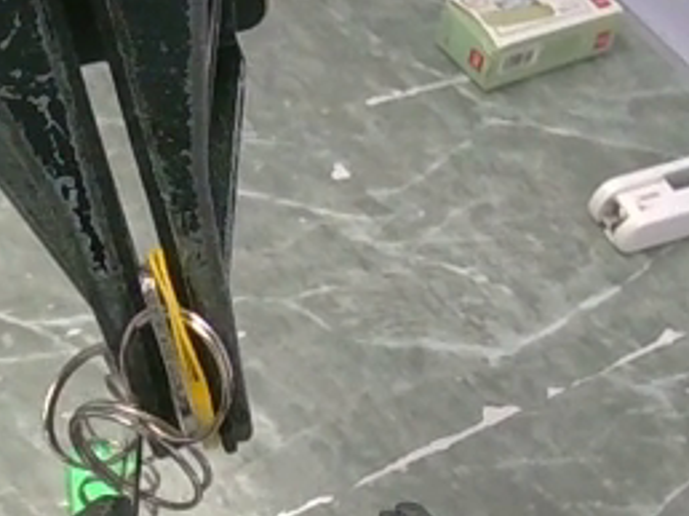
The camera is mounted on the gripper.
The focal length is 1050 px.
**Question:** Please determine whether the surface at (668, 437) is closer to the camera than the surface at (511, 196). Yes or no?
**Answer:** Yes

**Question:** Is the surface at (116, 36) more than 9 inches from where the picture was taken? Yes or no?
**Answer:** No

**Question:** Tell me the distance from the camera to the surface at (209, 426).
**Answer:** Looks like 6.1 inches.

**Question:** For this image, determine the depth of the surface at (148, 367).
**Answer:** I'd estimate 6.0 inches.

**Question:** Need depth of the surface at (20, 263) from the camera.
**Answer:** Depth: 21.3 inches.

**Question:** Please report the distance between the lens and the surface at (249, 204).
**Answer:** It's about 23.4 inches away.

